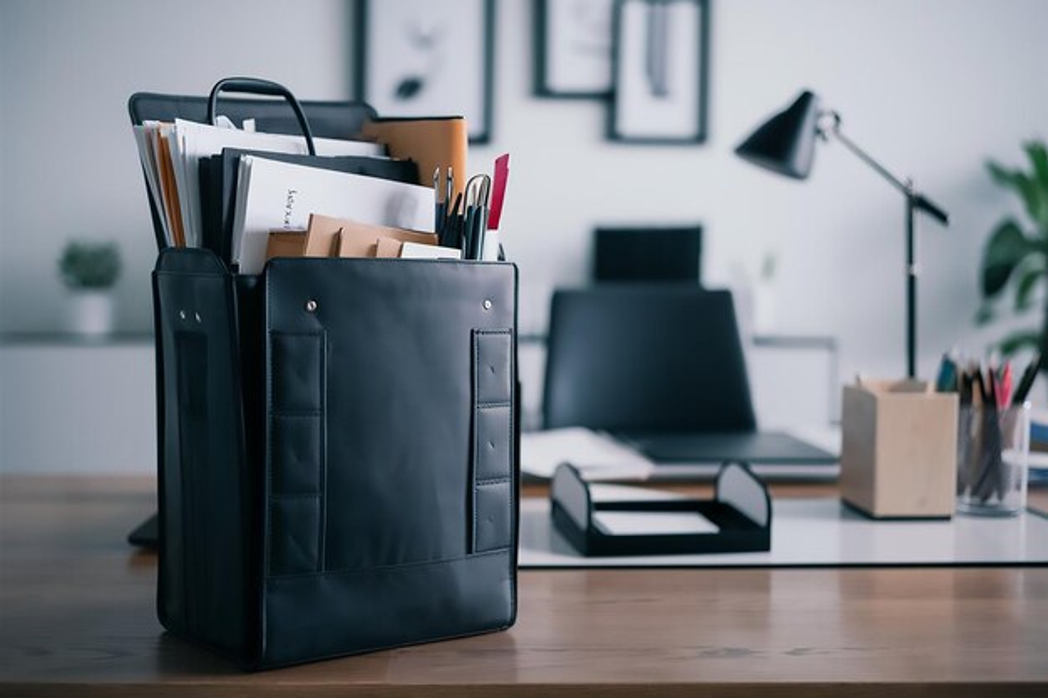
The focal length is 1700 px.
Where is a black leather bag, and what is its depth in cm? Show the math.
Position in the image: (333, 454)
Opposite edges: (320, 658), (344, 260)
Size in pixels = sqrt((344 - 320)**2 + (658 - 260)**2) = 399 px
Physical size ~ 35.9 cm
Depth = focal length * physical size / size in pixels = 1700 * 35.9 / 399 = 153.0 cm
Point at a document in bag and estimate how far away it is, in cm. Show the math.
Position in the image: (317, 195)
Opposite edges: (236, 208), (432, 196)
Size in pixels = sqrt((432 - 236)**2 + (208 - 196)**2) = 196 px
Physical size ~ 18.1 cm
Depth = focal length * physical size / size in pixels = 1700 * 18.1 / 196 = 157.0 cm
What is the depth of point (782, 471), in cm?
240.0
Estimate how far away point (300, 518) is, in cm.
150.1
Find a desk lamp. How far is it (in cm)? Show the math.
Position in the image: (796, 161)
Opposite edges: (782, 111), (916, 362)
Size in pixels = sqrt((916 - 782)**2 + (362 - 111)**2) = 285 px
Physical size ~ 44.1 cm
Depth = focal length * physical size / size in pixels = 1700 * 44.1 / 285 = 263.1 cm
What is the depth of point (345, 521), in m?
1.52
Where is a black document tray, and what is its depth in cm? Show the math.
Position in the image: (722, 511)
Opposite edges: (553, 518), (770, 518)
Size in pixels = 770 - 553 = 217 px
Physical size ~ 24.6 cm
Depth = focal length * physical size / size in pixels = 1700 * 24.6 / 217 = 192.7 cm
